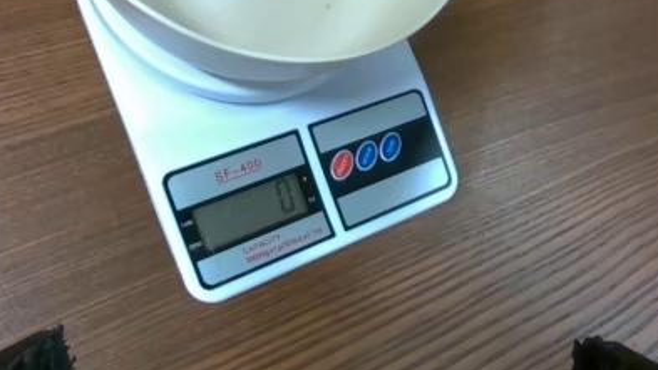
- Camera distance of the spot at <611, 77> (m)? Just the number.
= 0.363
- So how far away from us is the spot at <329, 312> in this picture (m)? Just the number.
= 0.276
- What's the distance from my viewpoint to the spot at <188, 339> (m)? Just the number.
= 0.253
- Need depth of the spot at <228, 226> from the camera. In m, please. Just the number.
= 0.249
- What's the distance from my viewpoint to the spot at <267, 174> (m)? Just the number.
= 0.257
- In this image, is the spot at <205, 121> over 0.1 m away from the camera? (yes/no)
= Yes.
